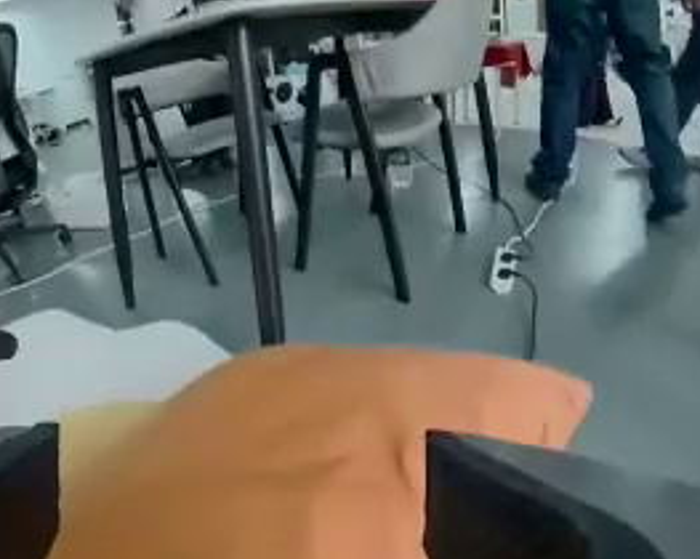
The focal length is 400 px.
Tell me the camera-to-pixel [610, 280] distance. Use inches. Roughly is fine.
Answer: Roughly 43 inches
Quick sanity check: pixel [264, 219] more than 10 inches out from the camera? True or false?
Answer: True
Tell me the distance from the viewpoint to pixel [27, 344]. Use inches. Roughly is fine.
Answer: Roughly 22 inches
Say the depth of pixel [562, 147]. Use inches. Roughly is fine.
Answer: Roughly 57 inches
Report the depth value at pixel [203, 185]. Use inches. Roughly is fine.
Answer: Roughly 78 inches
